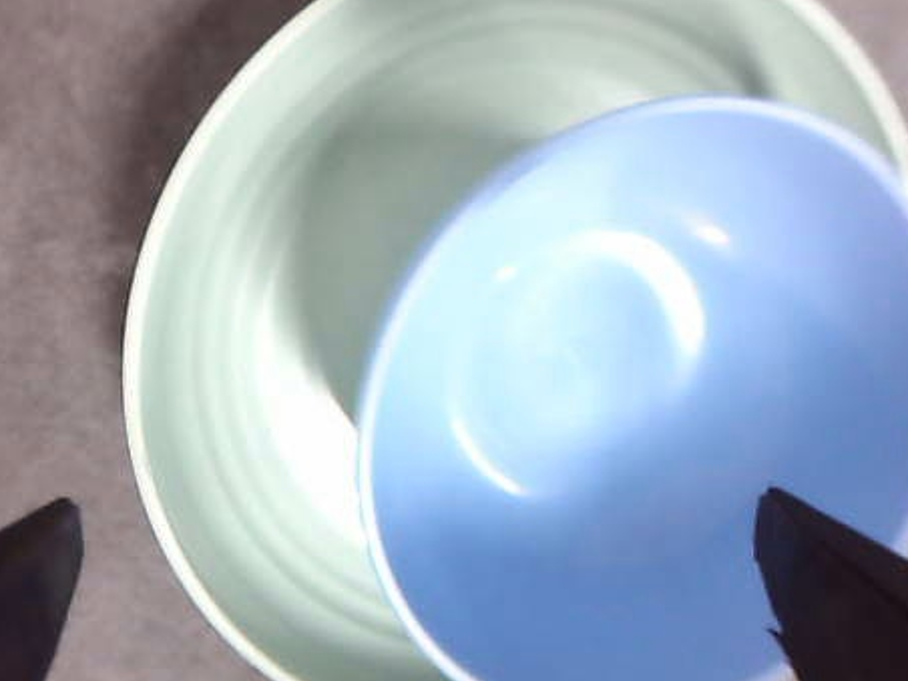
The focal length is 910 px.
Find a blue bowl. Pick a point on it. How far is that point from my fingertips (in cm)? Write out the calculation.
Where the fingertips would meet: at (430, 519), depth: about 12.3 cm
Blue bowl: at (692, 308), depth: about 23.8 cm
Ahead = object depth - fingertip depth = 23.8 - 12.3 = 11.5 cm
Right of the fingertips: about 6.9 cm
Down from the fingertips: about -2.8 cm
Total distance = sqrt(ahead^2 + right^2 + down^2) = sqrt(11.5^2 + 6.9^2 + (-2.8)^2) = 13.7 cm
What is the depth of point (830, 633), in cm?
10.2
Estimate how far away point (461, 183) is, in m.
0.22
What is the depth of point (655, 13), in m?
0.21
